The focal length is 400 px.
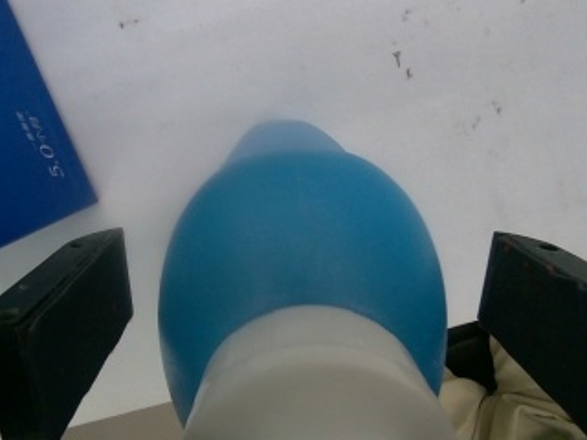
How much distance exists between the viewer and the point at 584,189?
0.767ft

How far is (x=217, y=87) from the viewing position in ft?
0.681

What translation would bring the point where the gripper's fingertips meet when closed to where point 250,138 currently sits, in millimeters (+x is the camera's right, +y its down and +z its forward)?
(-22, -47, 78)

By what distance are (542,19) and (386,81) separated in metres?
0.083

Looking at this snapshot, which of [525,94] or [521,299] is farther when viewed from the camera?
[525,94]

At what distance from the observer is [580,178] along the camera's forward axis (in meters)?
0.232

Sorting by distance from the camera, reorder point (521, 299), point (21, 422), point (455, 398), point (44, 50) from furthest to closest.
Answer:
point (455, 398)
point (44, 50)
point (521, 299)
point (21, 422)

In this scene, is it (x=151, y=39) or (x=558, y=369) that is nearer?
(x=558, y=369)

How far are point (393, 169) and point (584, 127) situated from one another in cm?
10.4

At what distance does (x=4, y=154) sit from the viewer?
156mm

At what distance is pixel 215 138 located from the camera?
8.40 inches

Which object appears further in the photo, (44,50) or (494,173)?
(494,173)

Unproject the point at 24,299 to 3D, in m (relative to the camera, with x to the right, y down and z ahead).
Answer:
(-0.045, 0.013, 0.063)

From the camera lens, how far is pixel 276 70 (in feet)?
0.682

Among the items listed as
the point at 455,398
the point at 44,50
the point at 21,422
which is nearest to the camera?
the point at 21,422

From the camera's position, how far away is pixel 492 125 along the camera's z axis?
0.222 m

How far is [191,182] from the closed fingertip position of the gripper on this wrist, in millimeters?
123

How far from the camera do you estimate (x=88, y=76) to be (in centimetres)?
20.1

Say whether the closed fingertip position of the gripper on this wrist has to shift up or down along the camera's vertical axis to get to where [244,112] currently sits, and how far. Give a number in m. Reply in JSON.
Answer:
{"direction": "up", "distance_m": 0.065}

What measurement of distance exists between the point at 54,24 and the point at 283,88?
12.2cm

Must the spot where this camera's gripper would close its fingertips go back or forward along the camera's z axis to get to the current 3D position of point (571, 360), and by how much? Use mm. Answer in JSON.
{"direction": "back", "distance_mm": 40}

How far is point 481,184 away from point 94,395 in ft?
0.880

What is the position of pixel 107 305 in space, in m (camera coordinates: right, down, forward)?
(-0.042, 0.019, 0.086)

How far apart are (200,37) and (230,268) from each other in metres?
0.172

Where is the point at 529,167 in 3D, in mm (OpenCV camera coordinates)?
(130, -29, 229)

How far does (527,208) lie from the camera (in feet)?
0.768

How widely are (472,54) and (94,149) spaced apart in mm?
207
